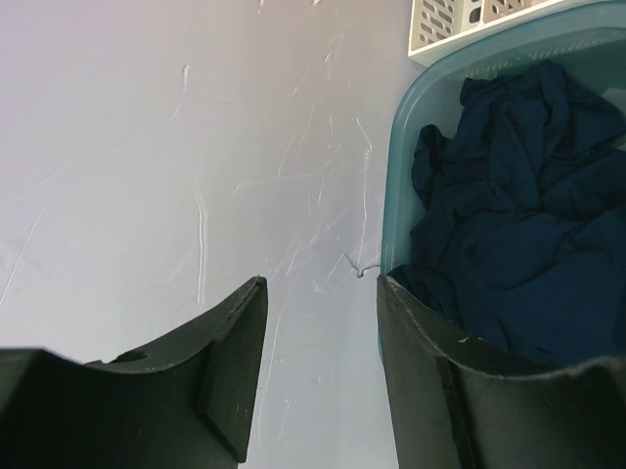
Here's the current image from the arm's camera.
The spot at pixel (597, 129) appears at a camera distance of 12.4 in.
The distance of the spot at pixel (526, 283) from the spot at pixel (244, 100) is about 11.0 in.
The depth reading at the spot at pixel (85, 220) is 9.9 in.
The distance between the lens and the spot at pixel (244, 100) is 12.4 in.
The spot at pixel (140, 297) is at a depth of 10.9 in.
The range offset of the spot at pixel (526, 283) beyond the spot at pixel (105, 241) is 2.2 in.
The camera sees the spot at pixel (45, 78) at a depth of 9.2 in.
